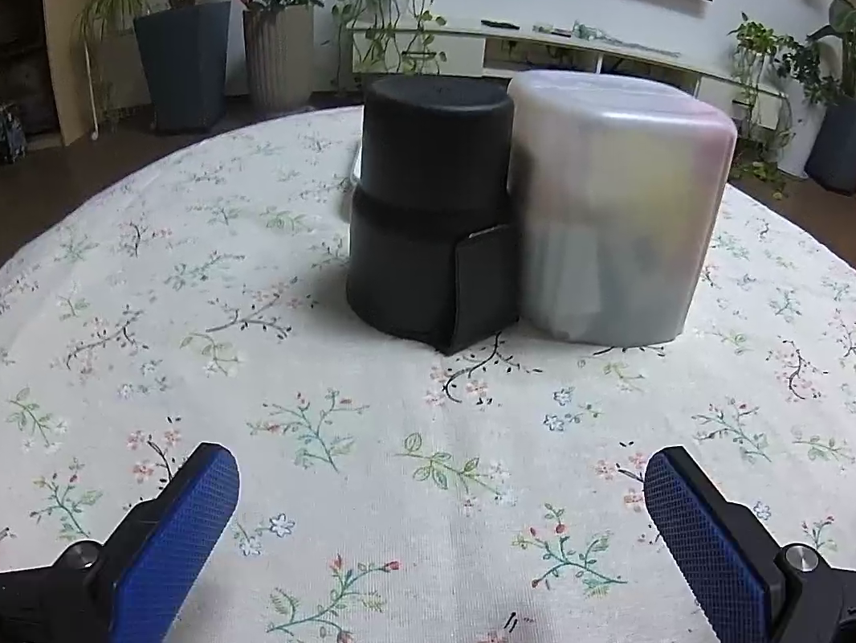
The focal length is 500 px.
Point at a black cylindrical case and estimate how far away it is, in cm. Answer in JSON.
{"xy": [431, 206], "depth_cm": 21.0}
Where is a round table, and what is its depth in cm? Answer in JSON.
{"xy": [361, 519], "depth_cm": 16.7}
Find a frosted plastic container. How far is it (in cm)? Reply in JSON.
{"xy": [618, 206], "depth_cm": 20.3}
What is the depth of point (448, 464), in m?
0.189
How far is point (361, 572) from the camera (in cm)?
15.0
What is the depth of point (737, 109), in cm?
183.8
